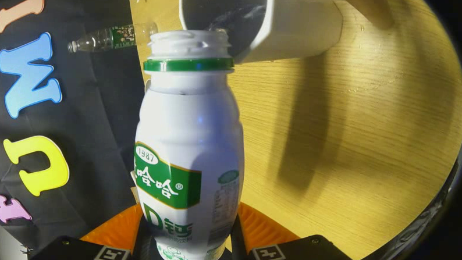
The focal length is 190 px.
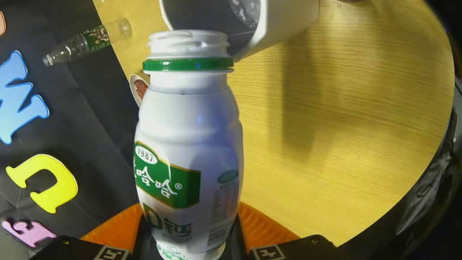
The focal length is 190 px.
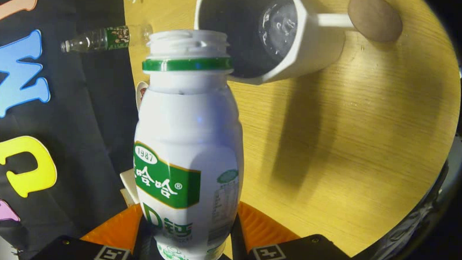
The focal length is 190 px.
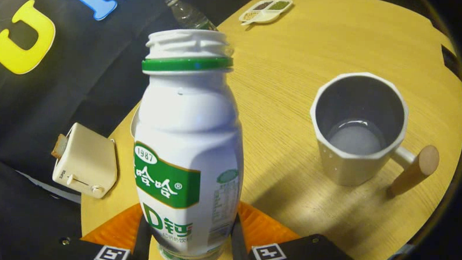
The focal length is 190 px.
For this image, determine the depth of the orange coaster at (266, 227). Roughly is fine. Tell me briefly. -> Roughly 0.10 m from the viewpoint.
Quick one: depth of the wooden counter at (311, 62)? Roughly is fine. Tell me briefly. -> Roughly 0.30 m.
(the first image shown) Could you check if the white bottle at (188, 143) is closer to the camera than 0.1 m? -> Yes
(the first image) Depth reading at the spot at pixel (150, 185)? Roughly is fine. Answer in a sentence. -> Its depth is about 0.08 m.
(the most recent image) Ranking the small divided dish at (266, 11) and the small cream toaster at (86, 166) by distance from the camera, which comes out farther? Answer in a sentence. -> That would be the small divided dish.
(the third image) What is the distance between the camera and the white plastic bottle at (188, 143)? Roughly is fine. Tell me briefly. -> Roughly 0.07 m from the viewpoint.
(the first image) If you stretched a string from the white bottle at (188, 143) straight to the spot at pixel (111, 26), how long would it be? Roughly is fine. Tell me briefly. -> 0.81 m
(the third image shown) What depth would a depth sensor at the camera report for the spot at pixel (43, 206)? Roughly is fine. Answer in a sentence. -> It's about 0.45 m away.
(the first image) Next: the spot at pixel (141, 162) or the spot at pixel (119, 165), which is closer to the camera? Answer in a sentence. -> It looks like the spot at pixel (141, 162) is nearer.
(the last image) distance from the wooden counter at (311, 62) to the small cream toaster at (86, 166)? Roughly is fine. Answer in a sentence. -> That's roughly 0.52 m.
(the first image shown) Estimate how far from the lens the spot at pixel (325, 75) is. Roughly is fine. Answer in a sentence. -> That's 0.13 m.
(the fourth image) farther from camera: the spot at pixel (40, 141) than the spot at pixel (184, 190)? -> Yes
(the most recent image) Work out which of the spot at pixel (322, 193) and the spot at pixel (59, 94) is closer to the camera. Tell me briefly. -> The spot at pixel (322, 193), I think.
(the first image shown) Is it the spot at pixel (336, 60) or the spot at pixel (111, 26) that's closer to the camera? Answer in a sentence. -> It looks like the spot at pixel (336, 60) is nearer.
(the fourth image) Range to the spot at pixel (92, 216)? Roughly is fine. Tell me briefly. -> 0.37 m or so.
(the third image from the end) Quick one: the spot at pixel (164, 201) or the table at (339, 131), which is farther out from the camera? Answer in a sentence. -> The table at (339, 131) is deeper.
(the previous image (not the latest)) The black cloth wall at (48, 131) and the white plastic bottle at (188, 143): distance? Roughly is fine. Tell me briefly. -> Around 0.77 m.
